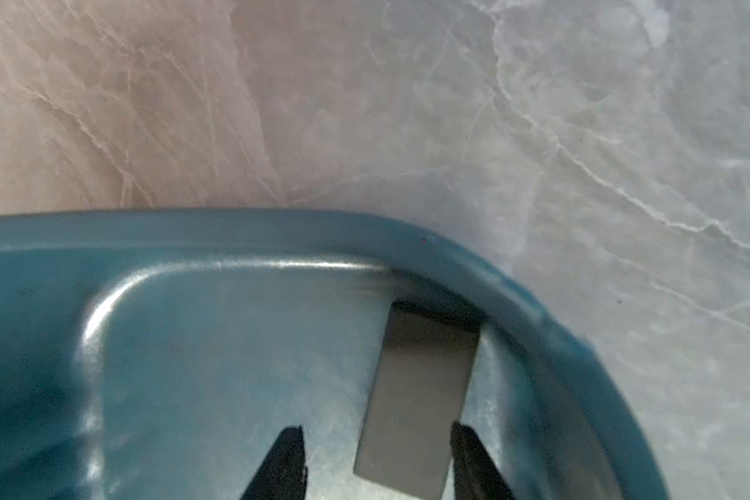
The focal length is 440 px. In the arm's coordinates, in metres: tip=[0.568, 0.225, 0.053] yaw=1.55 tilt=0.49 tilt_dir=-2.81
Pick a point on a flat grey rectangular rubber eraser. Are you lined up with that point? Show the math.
Flat grey rectangular rubber eraser: pixel (416, 402)
Going straight down, the gripper lands at: (394, 409)
Gap right in the picture ≈ 0.006 m
Gap up in the picture ≈ 0.002 m
Picture right, in the arm's axes = (cos(yaw), sin(yaw)) = (cos(1.55), sin(1.55)) = (0.021, 1.000)
Picture up, in the arm's axes = (-sin(yaw), cos(yaw)) = (-1.000, 0.021)
Move = gap right · picture right + gap up · picture up = 0.006 · (0.021, 1.000) + 0.002 · (-1.000, 0.021) = (-0.002, 0.006) m
Goal = tip + move = (0.568, 0.225) + (-0.002, 0.006) = (0.566, 0.231) m
Distance to move = √((-0.002)² + 0.006²) = 0.006 m
Lined up (within 0.02 m)? 0.006 < 0.02, so yes
